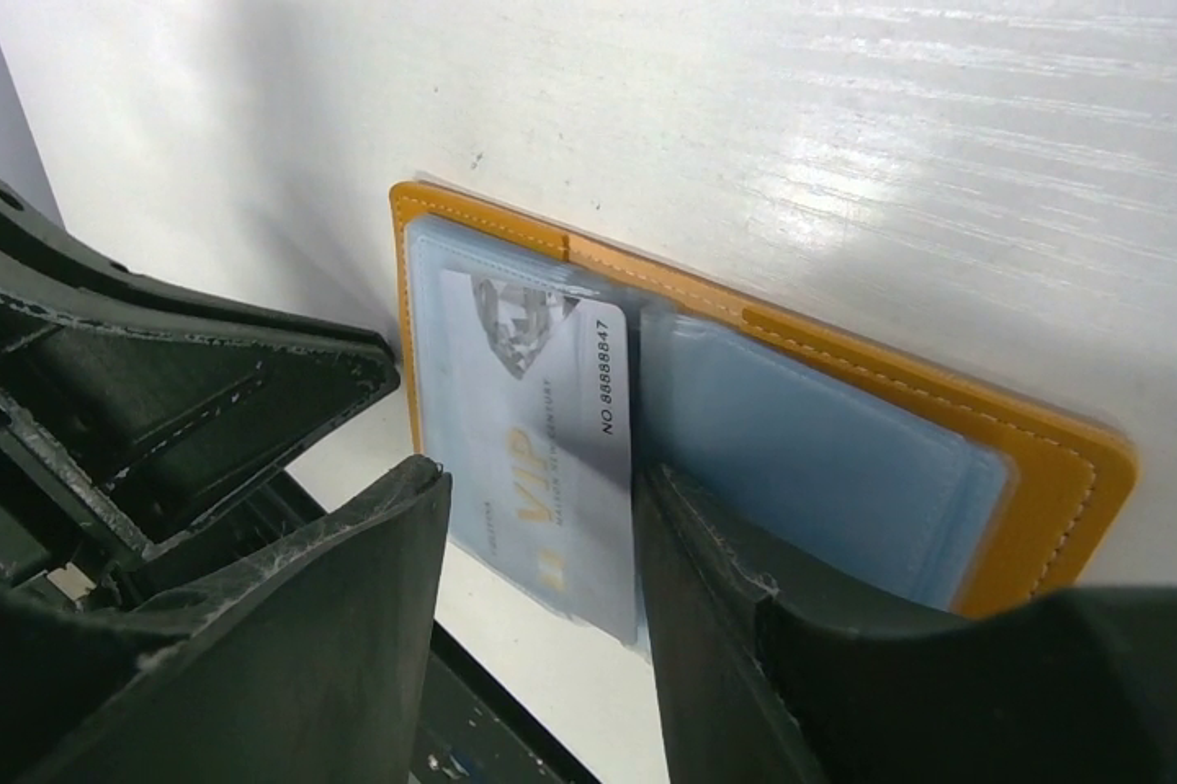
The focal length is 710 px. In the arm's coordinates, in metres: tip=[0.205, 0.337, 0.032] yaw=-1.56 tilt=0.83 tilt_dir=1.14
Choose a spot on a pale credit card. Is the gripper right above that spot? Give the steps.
Pale credit card: at (535, 342)
Where the gripper would land: (579, 451)
Gap right in the image ≈ -0.014 m
Gap up in the image ≈ 0.022 m
Image right, in the arm's axes = (cos(yaw), sin(yaw)) = (cos(-1.56), sin(-1.56)) = (0.011, -1.000)
Image up, in the arm's axes = (-sin(yaw), cos(yaw)) = (1.000, 0.011)
Move = gap right × image right + gap up × image up = -0.014 × (0.011, -1.000) + 0.022 × (1.000, 0.011) = (0.022, 0.014) m
New position = tip + move = (0.205, 0.337) + (0.022, 0.014) = (0.227, 0.351) m
Distance to move = √(0.022² + 0.014²) = 0.026 m
Lined up (within 0.02 m)? 0.026 ≥ 0.02, so no
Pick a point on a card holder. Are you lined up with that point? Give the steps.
Card holder: at (1069, 461)
Where the gripper would land: (579, 451)
Gap right in the image ≈ 0.081 m
Gap up in the image ≈ 0.035 m
Image right, in the arm's axes = (cos(yaw), sin(yaw)) = (cos(-1.56), sin(-1.56)) = (0.011, -1.000)
Image up, in the arm's axes = (-sin(yaw), cos(yaw)) = (1.000, 0.011)
Move = gap right × image right + gap up × image up = 0.081 × (0.011, -1.000) + 0.035 × (1.000, 0.011) = (0.036, -0.081) m
New position = tip + move = (0.205, 0.337) + (0.036, -0.081) = (0.241, 0.256) m
Distance to move = √(0.036² + (-0.081)²) = 0.089 m
Lined up (within 0.02 m)? 0.089 ≥ 0.02, so no
